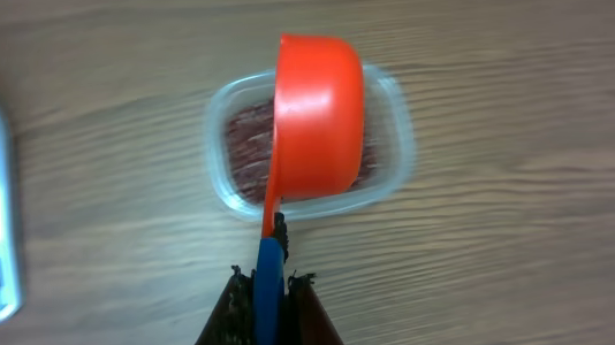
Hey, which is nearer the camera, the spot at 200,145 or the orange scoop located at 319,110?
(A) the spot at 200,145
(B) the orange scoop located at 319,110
(B) the orange scoop located at 319,110

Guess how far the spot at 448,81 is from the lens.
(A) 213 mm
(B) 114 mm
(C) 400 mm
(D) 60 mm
(C) 400 mm

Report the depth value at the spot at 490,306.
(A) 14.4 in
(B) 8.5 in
(A) 14.4 in

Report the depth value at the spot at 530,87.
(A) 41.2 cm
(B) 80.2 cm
(A) 41.2 cm

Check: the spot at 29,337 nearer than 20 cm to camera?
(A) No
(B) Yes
(A) No

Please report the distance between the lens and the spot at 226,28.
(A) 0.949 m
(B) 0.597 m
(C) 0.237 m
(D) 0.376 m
(D) 0.376 m

